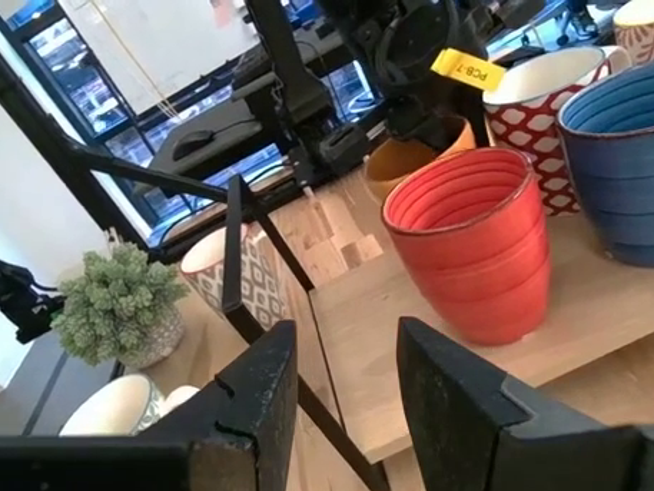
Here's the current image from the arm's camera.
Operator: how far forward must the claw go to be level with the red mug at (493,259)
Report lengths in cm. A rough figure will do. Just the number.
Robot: 14
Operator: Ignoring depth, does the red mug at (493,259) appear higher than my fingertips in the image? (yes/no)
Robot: yes
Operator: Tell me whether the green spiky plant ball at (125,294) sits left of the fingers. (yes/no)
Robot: yes
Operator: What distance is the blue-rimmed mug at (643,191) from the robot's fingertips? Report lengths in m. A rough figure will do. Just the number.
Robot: 0.23
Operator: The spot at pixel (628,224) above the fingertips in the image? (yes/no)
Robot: yes
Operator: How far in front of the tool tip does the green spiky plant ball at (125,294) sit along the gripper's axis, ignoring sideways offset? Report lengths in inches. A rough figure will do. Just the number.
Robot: 14
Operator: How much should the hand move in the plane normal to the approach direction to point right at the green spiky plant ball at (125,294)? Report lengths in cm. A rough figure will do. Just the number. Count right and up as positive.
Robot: [-20, -16]
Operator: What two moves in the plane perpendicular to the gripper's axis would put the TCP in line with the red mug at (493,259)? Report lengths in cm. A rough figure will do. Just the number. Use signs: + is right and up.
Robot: [+9, -3]
